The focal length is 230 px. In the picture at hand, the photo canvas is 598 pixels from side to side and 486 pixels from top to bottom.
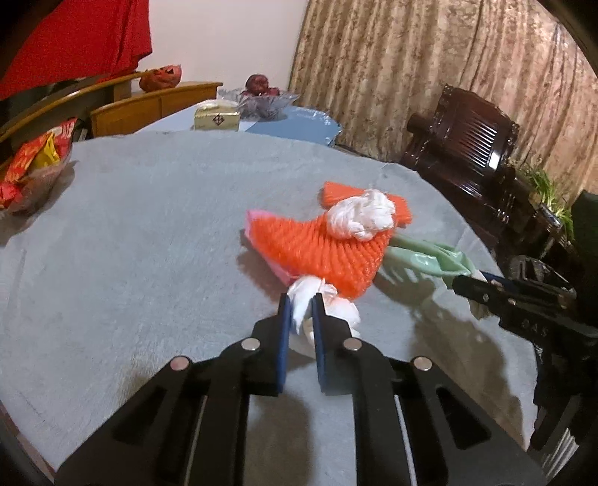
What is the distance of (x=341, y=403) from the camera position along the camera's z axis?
0.137 m

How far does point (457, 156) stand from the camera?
136.5 centimetres

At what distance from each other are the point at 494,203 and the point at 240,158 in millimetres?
1413

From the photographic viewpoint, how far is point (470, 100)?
1145 millimetres

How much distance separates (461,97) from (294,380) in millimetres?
2058

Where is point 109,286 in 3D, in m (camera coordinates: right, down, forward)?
(-0.189, 0.040, 0.166)

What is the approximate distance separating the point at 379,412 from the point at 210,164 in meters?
0.404

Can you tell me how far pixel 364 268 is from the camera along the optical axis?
0.165 metres

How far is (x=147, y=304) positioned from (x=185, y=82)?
1613 millimetres

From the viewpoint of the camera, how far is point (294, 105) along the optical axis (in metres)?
2.216

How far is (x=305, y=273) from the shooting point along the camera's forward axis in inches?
6.35

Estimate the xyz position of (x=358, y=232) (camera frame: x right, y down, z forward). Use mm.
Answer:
(49, -11, 192)

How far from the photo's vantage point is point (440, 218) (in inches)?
13.83

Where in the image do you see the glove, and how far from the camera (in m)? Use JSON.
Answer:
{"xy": [429, 258], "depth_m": 0.189}

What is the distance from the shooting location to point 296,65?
6.345ft

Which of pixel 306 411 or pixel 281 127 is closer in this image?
pixel 306 411

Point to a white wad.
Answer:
[328,306]

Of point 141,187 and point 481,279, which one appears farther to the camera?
point 141,187

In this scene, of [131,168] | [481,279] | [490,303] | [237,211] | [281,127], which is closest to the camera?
[490,303]
